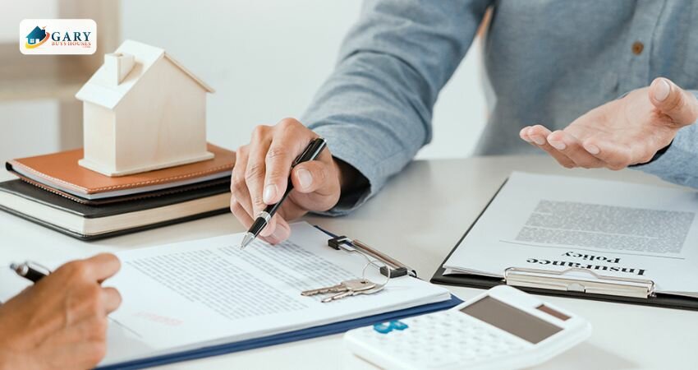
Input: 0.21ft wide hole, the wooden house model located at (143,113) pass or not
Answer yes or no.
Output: no
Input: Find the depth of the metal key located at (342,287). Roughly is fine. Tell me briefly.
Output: The depth is 4ft.
